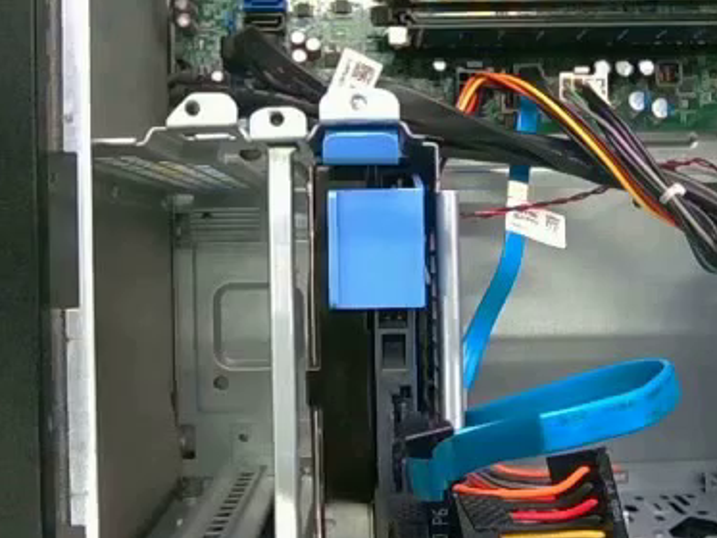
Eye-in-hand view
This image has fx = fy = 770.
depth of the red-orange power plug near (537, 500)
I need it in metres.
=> about 0.172 m
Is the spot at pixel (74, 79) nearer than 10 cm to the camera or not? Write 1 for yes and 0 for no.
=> 0
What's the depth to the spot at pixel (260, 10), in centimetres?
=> about 29.8 cm
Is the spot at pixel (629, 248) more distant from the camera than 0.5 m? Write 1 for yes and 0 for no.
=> 0
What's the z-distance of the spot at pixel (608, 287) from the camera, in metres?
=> about 0.324 m
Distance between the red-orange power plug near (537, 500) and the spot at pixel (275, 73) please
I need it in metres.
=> about 0.156 m
